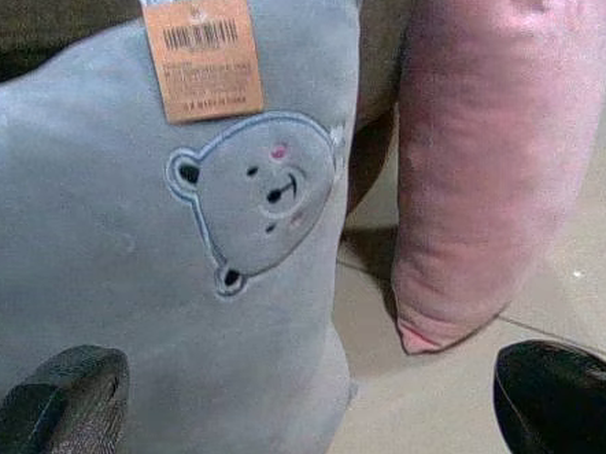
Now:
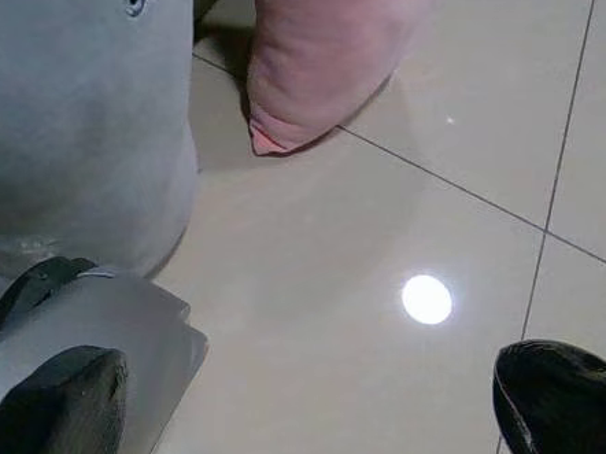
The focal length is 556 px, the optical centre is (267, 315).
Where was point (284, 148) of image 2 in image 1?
[438, 345]
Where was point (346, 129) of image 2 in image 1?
[501, 317]
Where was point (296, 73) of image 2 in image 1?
[450, 273]
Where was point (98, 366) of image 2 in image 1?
on the gripper
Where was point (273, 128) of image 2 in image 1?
[425, 326]
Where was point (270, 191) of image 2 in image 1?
[427, 392]
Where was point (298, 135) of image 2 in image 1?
[453, 331]
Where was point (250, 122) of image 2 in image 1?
[398, 321]
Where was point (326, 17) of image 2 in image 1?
[482, 219]
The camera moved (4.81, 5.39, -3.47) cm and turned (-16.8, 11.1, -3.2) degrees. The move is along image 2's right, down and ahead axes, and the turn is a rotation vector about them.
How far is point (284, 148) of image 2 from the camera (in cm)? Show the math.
Match in image 1: (438, 345)
Lens distortion: small
Without the rotation = (438, 345) rotated by (16.8, -11.1, 3.2) degrees = (330, 188)
Parallax in x = 330 - 284 = 46 px
Pixels from centre = 330 - 267 = 63 px
Depth = (focal length · move right - pixels from centre · move ahead) / parallax = (556 · 4.81 - 63 · (-3.47)) / 46 = (2674.36 - (-218.61)) / 46 = 2892.97 / 46 = 62.9 cm
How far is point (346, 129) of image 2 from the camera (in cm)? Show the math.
Match in image 1: (501, 317)
Lens distortion: small
Without the rotation = (501, 317) rotated by (16.8, -11.1, 3.2) degrees = (392, 164)
Parallax in x = 392 - 346 = 46 px
Pixels from centre = 392 - 267 = 125 px
Depth = (focal length · move right - pixels from centre · move ahead) / parallax = (556 · 4.81 - 125 · (-3.47)) / 46 = (2674.36 - (-433.75)) / 46 = 3108.11 / 46 = 67.6 cm
